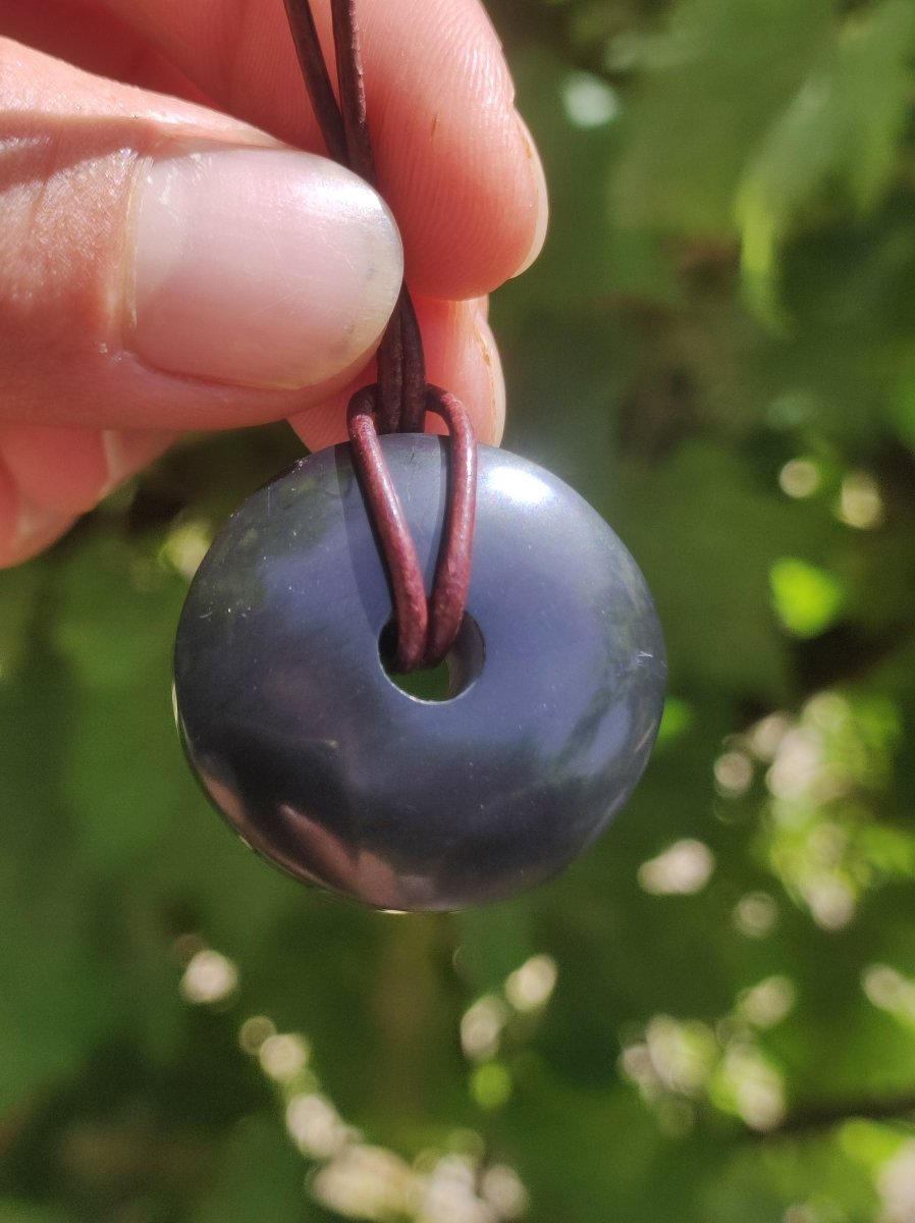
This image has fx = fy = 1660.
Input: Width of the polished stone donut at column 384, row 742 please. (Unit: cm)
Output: Roughly 3.0 cm
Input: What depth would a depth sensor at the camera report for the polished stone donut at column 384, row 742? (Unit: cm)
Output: Roughly 10.0 cm
